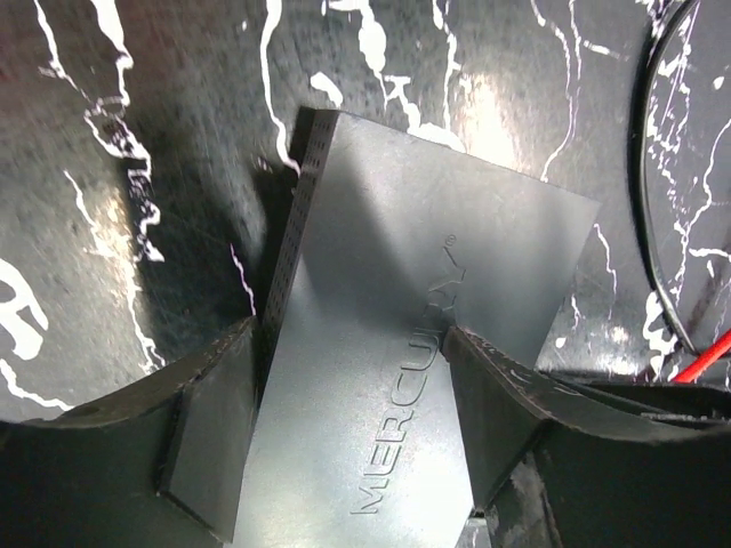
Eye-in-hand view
Q: Distance from camera: which is greater, the spot at pixel 587,443 or the spot at pixel 552,316?
A: The spot at pixel 552,316 is further.
Q: Estimate the distance from the camera to the spot at pixel 548,37.
A: I'd estimate 15.3 centimeters.
Q: What's the distance from my viewpoint to the spot at pixel 279,501?
A: The spot at pixel 279,501 sits about 14.9 centimeters away.
Q: Please report the distance between the lens and the spot at pixel 32,378.
A: Close to 13.6 centimeters.
Q: Which would the camera see as farther away: the spot at pixel 573,135 or the spot at pixel 379,22?
A: The spot at pixel 573,135.
